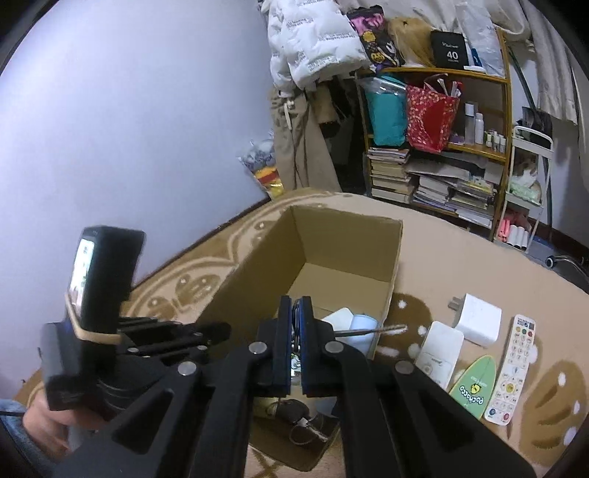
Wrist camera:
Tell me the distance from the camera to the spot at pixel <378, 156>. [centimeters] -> Approximately 94.4 centimeters
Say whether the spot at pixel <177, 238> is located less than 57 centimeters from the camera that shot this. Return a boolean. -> False
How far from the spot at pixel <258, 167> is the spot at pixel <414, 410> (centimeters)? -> Approximately 122.0 centimeters
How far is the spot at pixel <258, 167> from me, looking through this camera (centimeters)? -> Approximately 115.3 centimeters
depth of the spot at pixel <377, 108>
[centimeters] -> Approximately 77.0 centimeters
